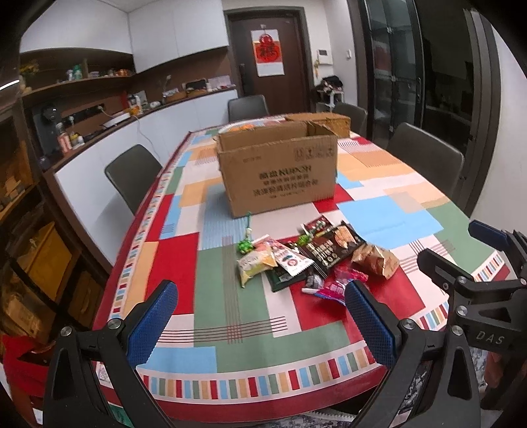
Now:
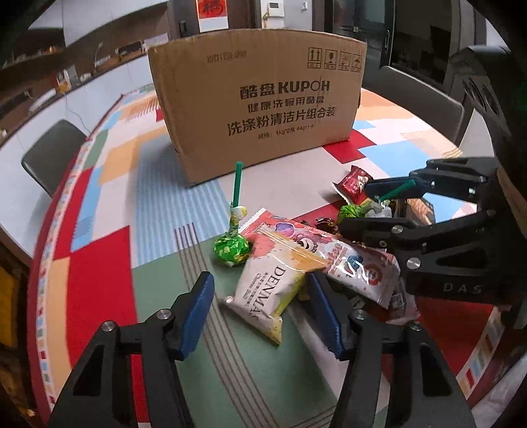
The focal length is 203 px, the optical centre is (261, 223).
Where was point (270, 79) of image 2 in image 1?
[274, 168]
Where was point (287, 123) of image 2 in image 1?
[286, 190]
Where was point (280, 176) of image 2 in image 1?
[280, 218]
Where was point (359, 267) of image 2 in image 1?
[288, 259]
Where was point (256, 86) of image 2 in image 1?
[267, 172]
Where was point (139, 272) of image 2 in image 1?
[201, 252]
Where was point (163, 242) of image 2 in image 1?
[216, 241]
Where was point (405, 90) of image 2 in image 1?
[416, 145]
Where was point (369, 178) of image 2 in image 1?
[326, 223]
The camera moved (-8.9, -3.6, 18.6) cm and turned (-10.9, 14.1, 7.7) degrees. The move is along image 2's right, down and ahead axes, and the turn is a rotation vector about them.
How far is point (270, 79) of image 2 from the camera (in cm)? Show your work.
Same point in image 1: (274, 168)
Lens distortion: too large to triangulate
Estimated depth ≈ 15.0 cm
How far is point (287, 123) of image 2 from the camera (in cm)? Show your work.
Same point in image 1: (286, 190)
Lens distortion: too large to triangulate
Estimated depth ≈ 19.7 cm
